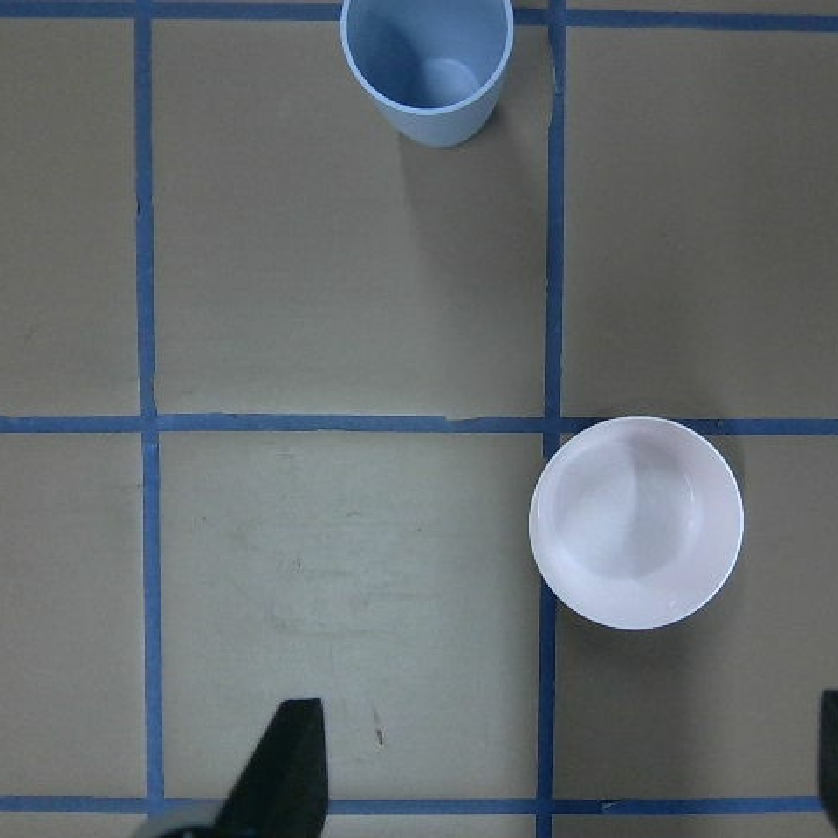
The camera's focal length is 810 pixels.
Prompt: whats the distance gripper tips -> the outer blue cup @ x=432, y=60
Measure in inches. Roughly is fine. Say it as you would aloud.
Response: Sixteen inches

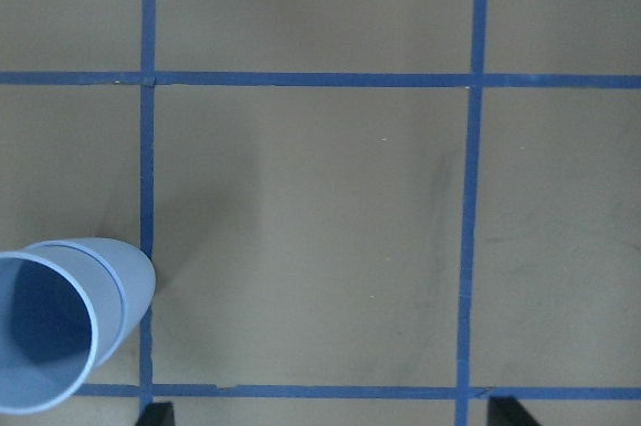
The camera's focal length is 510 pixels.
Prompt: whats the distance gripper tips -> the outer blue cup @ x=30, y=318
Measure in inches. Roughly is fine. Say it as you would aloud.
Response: Ten inches

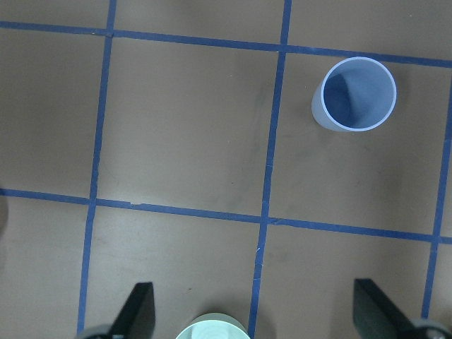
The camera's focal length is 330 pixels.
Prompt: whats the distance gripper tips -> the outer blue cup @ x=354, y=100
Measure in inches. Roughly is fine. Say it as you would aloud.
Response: Fourteen inches

